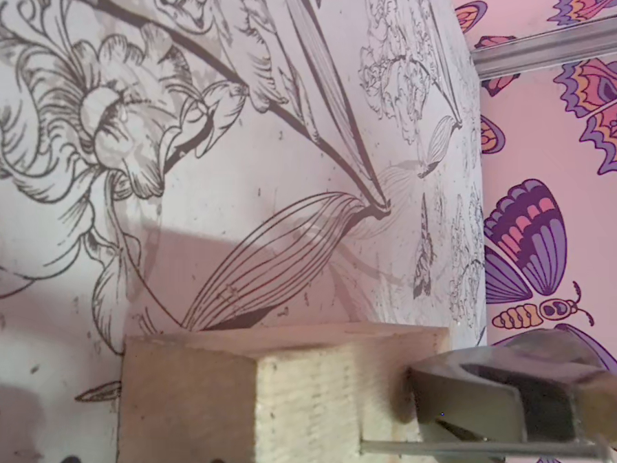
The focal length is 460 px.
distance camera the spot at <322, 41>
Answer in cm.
24.9 centimetres
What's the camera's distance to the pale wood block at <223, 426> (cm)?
9.9 centimetres
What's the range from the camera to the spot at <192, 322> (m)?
0.141 metres
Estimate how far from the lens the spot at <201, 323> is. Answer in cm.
14.6 centimetres
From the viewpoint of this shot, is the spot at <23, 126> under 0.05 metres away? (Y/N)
N
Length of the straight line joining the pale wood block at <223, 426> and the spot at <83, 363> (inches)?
1.4 inches
